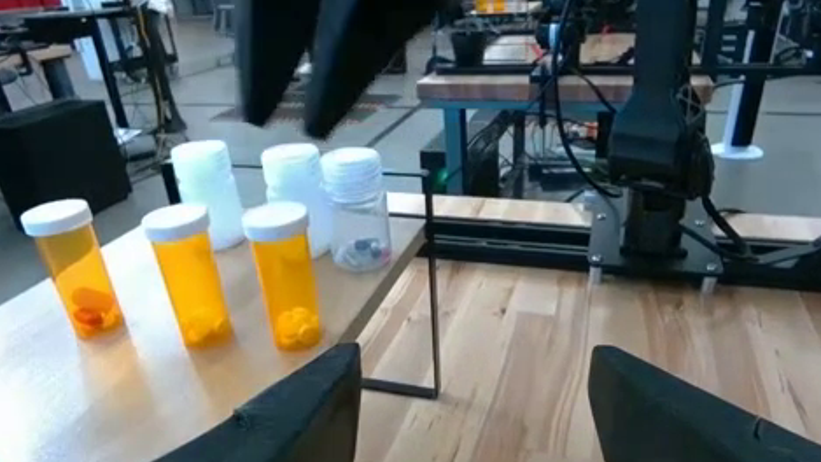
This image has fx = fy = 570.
Operator: lateral delta fingertips to the small orange bottle at pixel (58, 219)
In millimeters, please. No need to be exact.
Robot: left 173
Operator: How far must the end effector move forward until its tips are level with the small orange bottle at pixel (58, 219)? In millimeters, please. No need to be exact. Number only.
Robot: 139
